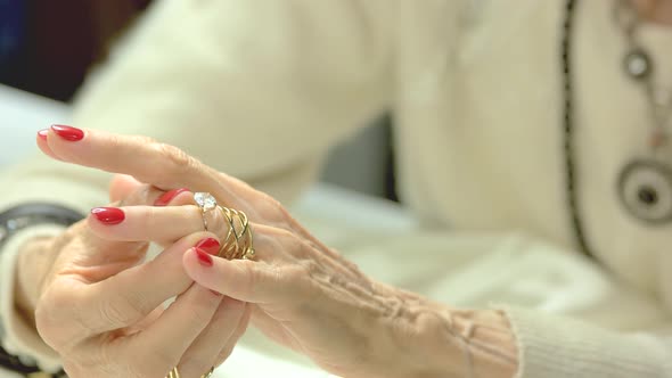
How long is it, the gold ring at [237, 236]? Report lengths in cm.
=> 2.0 centimeters
